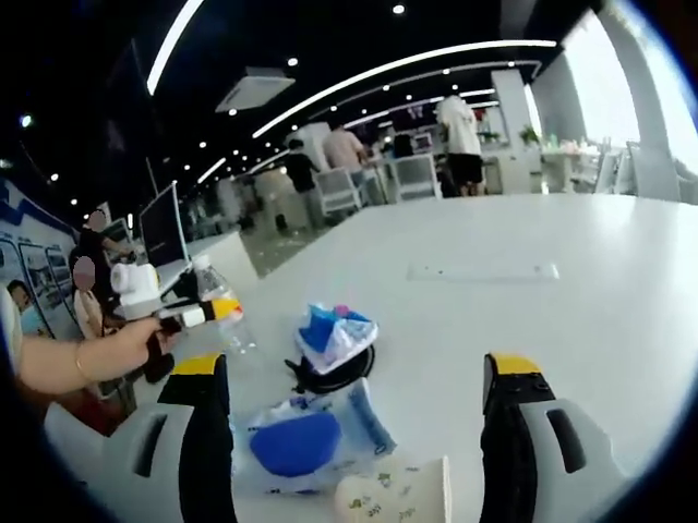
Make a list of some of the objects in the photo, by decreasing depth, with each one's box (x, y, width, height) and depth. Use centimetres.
white chair: [314, 168, 47, 48]; 270.1 cm
white chair: [392, 154, 50, 49]; 223.2 cm
green potted plant: [519, 125, 21, 21]; 219.3 cm
black monitor: [140, 183, 50, 85]; 54.7 cm
blue tissue packet: [299, 305, 72, 49]; 31.8 cm
clear plastic bottle: [193, 255, 63, 99]; 29.8 cm

